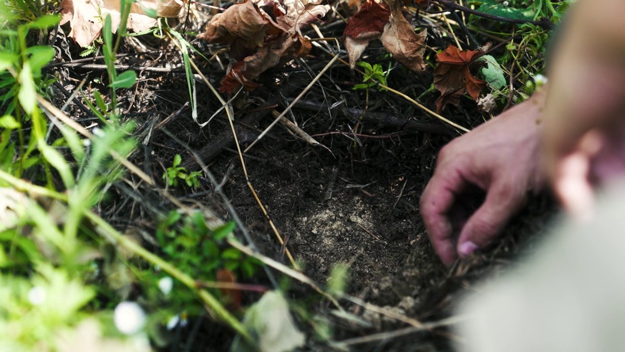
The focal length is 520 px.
Query: Please report the distance between the lens and the surface at 620,44. In m, please. Just the number.
Result: 0.309
Query: Judge whether the dry stick seen at 243,167 lies more than 0.4 metres away from the camera.
Result: Yes
Query: Estimate the camera's range to the twig seen at 133,68. In m, please. Just the number.
Result: 0.502
Query: i need the depth for the fallen branch seen at 380,118
In m, please. Just the number.
Result: 0.504
